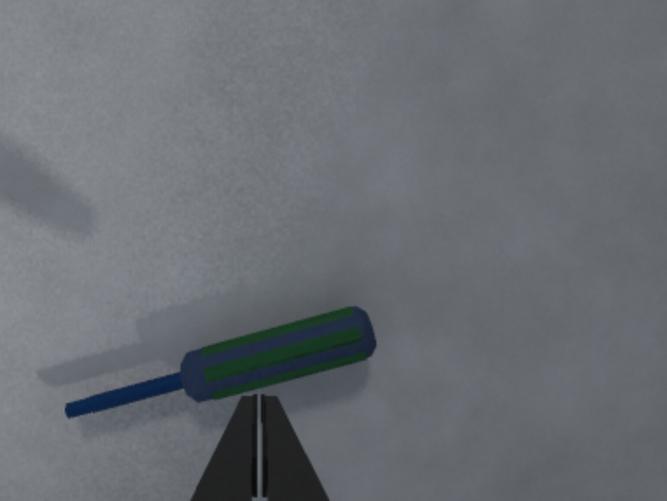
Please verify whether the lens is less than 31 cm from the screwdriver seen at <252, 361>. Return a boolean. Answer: True
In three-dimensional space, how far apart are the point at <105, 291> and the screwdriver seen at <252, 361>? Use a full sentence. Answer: The point at <105, 291> and the screwdriver seen at <252, 361> sit about 6.4 cm from each other.
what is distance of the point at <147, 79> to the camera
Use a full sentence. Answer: The distance between the lens and the point at <147, 79> is 16.0 cm.
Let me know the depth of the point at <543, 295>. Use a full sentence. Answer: Looking through the camera, the point at <543, 295> is about 20.4 cm away.
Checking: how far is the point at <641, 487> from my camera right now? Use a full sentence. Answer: The point at <641, 487> appears at a camera distance of 23.5 cm.
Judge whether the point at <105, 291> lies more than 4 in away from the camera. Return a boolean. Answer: True
